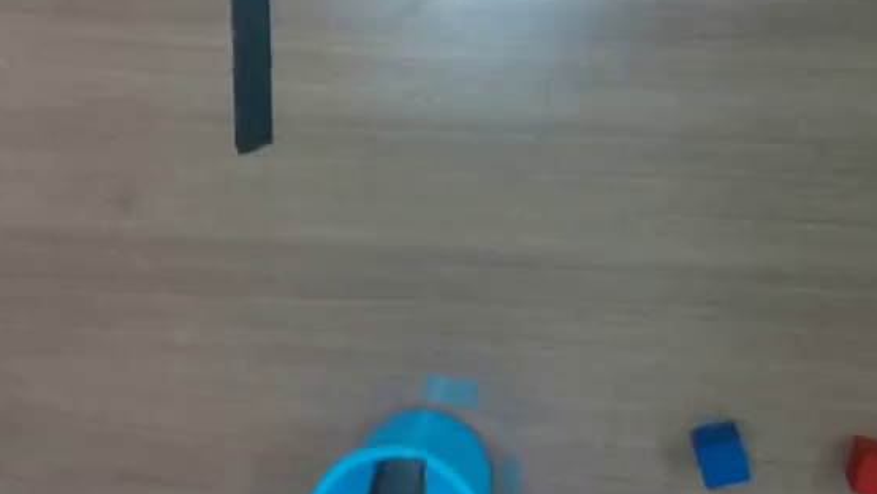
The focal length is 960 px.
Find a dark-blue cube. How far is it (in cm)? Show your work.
Position in the image: (719, 452)
Endpoints: (712, 423), (728, 484)
Apparent size = √((728 - 712)² + (484 - 423)²) = 63 px
Physical size ≈ 3.5 cm
Distance = focal length · physical size / apparent size = 960 · 3.5 / 63 = 53.3 cm
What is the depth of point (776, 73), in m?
0.536
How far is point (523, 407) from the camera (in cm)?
58.2
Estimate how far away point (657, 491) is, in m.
0.577
